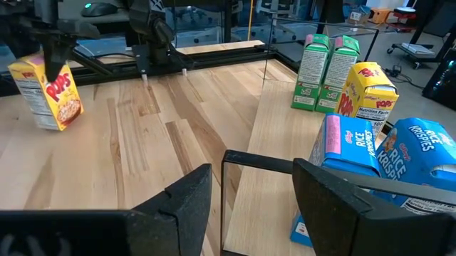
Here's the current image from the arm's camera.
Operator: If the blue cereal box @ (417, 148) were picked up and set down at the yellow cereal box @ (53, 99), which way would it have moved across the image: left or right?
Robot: left
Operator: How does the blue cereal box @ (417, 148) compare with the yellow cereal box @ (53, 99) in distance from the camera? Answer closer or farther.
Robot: closer
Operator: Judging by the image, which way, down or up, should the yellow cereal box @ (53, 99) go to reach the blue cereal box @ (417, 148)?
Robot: down
